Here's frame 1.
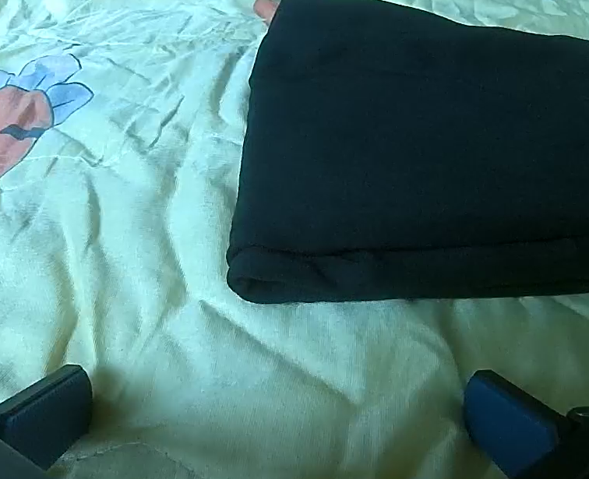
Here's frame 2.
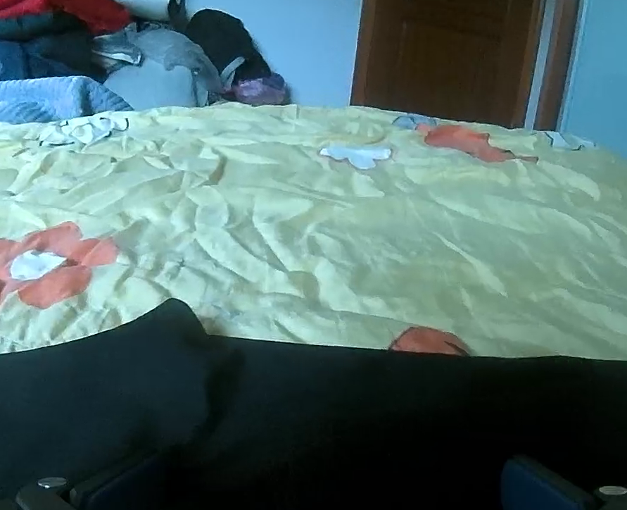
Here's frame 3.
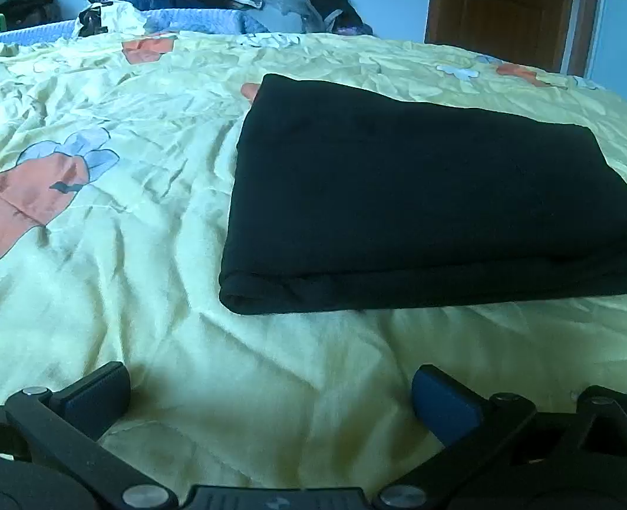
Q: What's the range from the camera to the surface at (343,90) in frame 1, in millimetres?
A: 245 mm
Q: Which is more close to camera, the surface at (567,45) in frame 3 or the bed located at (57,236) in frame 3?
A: the bed located at (57,236) in frame 3
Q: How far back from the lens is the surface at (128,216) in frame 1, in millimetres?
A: 203 mm
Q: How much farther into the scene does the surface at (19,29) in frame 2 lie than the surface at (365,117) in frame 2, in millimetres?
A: 806 mm
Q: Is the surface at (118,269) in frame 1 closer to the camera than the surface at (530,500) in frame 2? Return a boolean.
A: false
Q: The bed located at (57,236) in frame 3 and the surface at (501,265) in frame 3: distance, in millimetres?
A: 215 mm
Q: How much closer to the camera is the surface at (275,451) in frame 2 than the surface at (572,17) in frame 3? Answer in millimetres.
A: 1822 mm
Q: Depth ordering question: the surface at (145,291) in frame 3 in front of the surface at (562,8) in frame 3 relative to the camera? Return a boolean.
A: true
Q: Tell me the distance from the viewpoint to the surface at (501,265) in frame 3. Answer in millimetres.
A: 178 mm
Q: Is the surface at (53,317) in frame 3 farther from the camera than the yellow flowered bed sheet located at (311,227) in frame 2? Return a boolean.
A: false
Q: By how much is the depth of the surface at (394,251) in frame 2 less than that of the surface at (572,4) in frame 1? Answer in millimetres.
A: 186 mm
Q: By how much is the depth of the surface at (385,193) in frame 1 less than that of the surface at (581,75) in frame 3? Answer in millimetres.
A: 1131 mm
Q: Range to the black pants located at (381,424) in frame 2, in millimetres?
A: 157 mm
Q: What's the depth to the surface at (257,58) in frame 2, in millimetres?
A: 2162 mm
